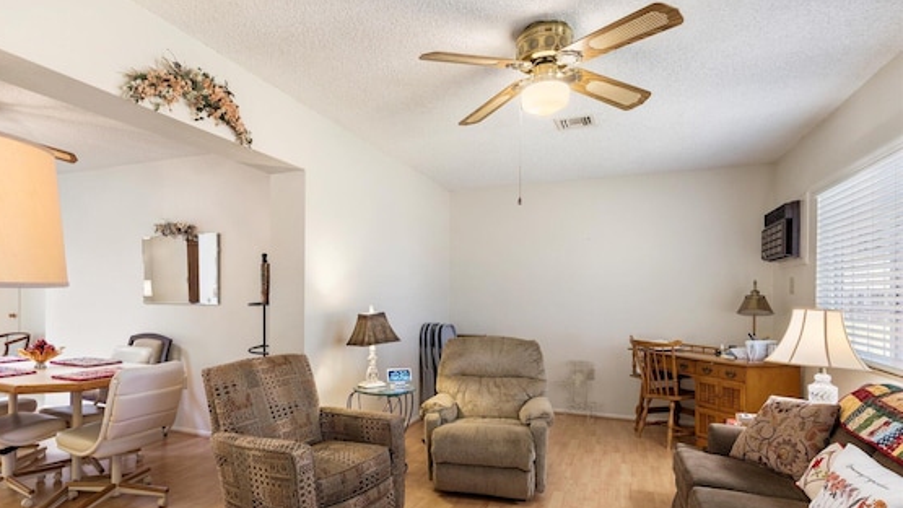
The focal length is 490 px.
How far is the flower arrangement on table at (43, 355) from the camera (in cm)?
366.3
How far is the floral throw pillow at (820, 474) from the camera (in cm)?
204.6
